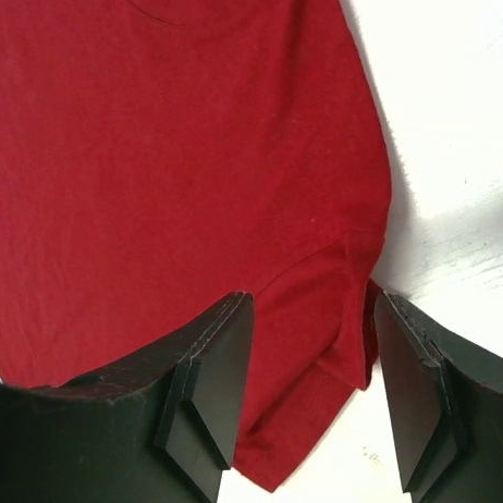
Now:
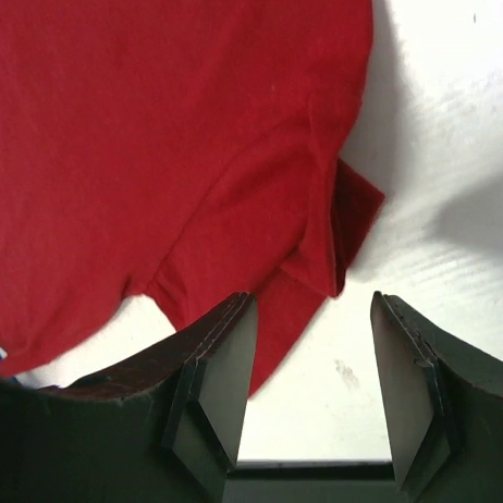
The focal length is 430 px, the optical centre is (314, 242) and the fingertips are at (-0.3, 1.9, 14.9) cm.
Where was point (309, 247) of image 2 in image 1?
[342, 346]
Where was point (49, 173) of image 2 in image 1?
[110, 274]
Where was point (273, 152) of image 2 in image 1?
[314, 272]
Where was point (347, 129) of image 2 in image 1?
[374, 260]
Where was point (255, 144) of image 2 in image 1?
[298, 264]
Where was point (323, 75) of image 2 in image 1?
[355, 218]
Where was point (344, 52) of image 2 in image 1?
[370, 201]
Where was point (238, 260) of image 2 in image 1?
[279, 356]
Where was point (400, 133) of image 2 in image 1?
[414, 260]
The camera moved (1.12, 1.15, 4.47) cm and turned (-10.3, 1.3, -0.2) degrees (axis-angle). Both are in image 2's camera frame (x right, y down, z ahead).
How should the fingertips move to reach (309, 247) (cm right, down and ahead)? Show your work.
In image 1: (342, 346)
Lens distortion: small
Without the rotation = (342, 346) rotated by (10.3, -1.3, 0.2) degrees = (331, 267)
Disparity in x = 331 − 309 = 22 px
Pixels from centre = 331 − 314 = 17 px
Depth = (focal length × move right − pixels from centre × move ahead) / disparity = (430 × 1.12 − 17 × 4.47) / 22 = (481.6 − 75.99) / 22 = 405.61 / 22 = 18.4 cm
Right of the camera = (x − centre x) × depth / focal length = (309 − 314) × 18.4 / 430 = -0.2 cm
Down from the camera = (y − centre y) × depth / focal length = (247 − 242) × 18.4 / 430 = 0.2 cm
Offset = (right, down, depth) − fingertips = (-0.2, 0.2, 18.4) − (-0.3, 1.9, 14.9) = (0.1, -1.7, 3.5) cm
Between the fingers? no
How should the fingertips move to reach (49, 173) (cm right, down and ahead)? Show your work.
In image 1: (110, 274)
Lens distortion: small
Without the rotation = (110, 274) rotated by (10.3, -1.3, 0.2) degrees = (97, 196)
Disparity in x = 97 − 49 = 48 px
Pixels from centre = 97 − 314 = -217 px
Depth = (focal length × move right − pixels from centre × move ahead) / disparity = (430 × 1.12 − (-217) × 4.47) / 48 = (481.6 − (-969.99)) / 48 = 1451.59 / 48 = 30.2 cm
Right of the camera ≈ -18.9 cm
Down from the camera ≈ -4.9 cm
Offset = (right, down, depth) − fingertips = (-18.9, -4.9, 30.2) − (-0.3, 1.9, 14.9) = (-18.6, -6.8, 15.3) cm
Between the fingers? no
